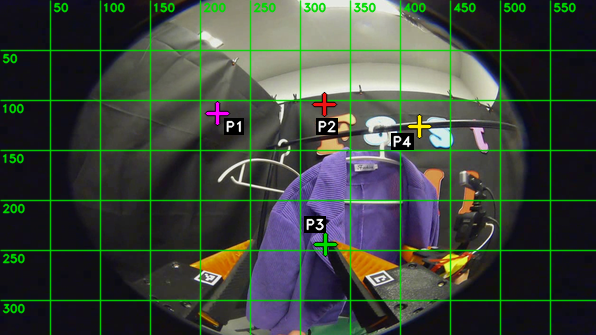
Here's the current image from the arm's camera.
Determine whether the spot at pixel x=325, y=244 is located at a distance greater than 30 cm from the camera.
No
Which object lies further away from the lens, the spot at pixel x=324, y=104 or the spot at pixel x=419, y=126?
spot at pixel x=324, y=104
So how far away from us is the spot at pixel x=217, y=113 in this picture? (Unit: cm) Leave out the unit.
61.1
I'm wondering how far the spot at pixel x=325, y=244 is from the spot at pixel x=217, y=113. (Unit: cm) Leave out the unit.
73.0
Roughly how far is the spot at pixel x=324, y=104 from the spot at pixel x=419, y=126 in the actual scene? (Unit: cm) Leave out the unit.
90.3
